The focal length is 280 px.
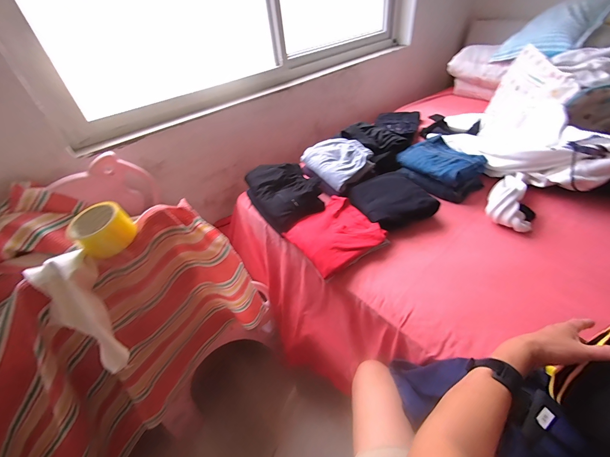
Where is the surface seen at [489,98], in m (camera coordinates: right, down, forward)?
(1.016, -0.717, 1.535)

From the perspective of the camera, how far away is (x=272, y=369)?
3.602 feet

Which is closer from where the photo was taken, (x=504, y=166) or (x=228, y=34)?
(x=504, y=166)

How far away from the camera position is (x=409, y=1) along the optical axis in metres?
1.470

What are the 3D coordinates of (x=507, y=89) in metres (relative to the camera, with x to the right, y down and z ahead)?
(0.851, -0.584, 1.171)

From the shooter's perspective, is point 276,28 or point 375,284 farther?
point 276,28

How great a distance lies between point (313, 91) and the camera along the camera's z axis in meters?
1.262

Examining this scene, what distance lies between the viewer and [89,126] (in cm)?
87.5

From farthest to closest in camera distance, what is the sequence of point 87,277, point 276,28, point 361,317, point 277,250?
1. point 276,28
2. point 277,250
3. point 361,317
4. point 87,277

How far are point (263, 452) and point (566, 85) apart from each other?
62.82 inches

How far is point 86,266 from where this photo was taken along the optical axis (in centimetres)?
50.1

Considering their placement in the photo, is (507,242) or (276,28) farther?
(276,28)

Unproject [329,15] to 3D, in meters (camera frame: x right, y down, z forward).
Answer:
(0.158, -1.348, 1.768)

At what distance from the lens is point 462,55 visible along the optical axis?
152.3cm

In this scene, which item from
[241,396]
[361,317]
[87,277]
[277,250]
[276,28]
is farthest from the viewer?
[276,28]

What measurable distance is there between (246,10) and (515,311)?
4.347 feet

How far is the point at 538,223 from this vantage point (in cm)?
78.5

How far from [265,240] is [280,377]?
554 mm

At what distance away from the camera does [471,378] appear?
1.162 ft

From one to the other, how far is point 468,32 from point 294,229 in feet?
7.170

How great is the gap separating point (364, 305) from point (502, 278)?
1.120 ft

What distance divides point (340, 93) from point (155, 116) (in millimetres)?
842

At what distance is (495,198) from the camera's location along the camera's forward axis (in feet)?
2.634
